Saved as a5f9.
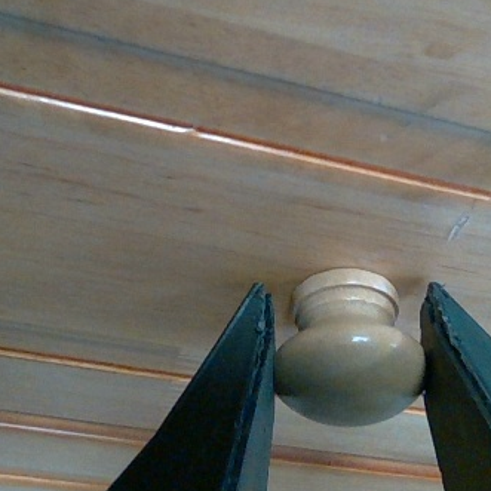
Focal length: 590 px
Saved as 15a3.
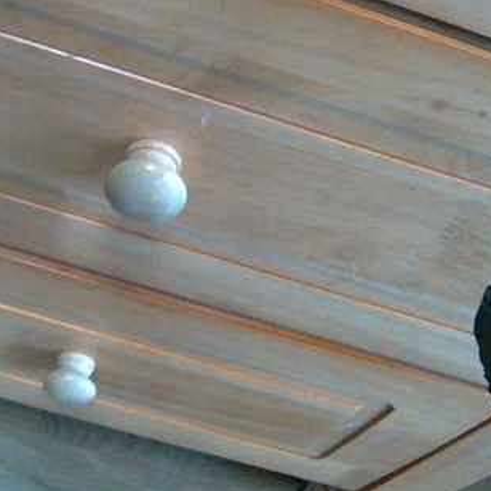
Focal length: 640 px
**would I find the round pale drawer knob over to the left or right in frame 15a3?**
left

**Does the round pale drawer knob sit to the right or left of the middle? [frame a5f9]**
right

